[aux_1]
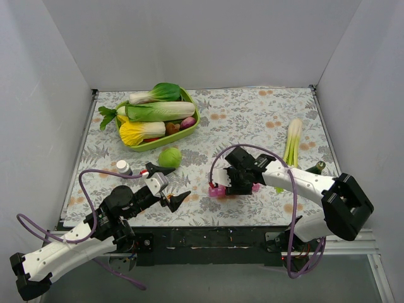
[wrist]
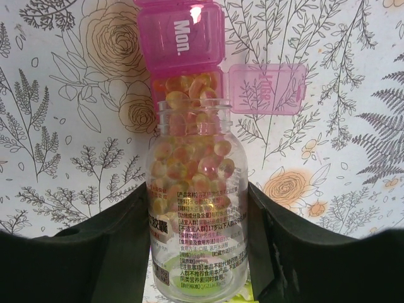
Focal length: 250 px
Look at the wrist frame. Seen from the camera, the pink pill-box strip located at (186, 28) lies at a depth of 4.4 inches.
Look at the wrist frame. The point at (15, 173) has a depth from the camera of 6.3 inches.
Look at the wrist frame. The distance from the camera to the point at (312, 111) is 7.1 inches.
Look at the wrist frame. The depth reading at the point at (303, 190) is 9.0 inches.
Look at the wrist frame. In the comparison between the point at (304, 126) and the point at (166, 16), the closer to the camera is the point at (166, 16).
